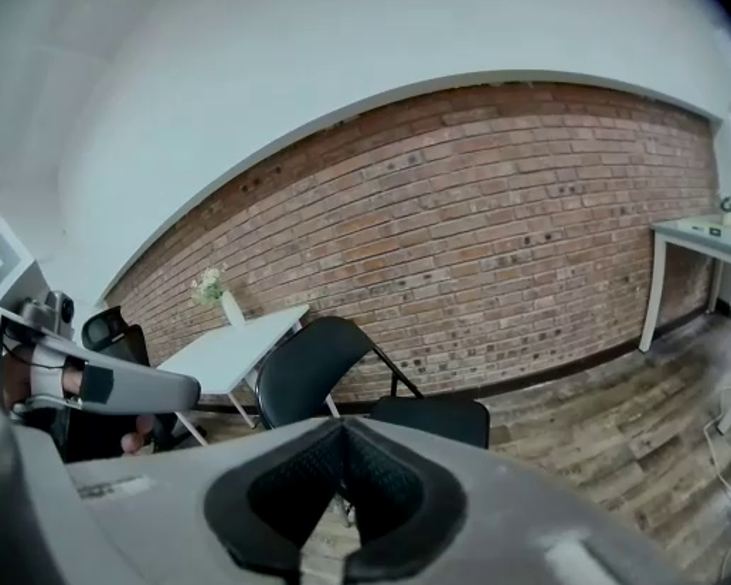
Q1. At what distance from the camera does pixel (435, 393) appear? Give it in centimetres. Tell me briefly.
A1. 108.4 centimetres, roughly.

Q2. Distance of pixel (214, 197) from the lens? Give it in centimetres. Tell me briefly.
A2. Roughly 89.4 centimetres.

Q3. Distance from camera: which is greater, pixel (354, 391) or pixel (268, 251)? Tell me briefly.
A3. Pixel (354, 391).

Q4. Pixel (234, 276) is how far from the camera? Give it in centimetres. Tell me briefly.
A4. 102.1 centimetres.

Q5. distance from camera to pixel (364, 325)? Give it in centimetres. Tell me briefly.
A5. Approximately 100.8 centimetres.

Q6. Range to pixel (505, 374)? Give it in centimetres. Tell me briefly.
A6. Maybe 99.5 centimetres.

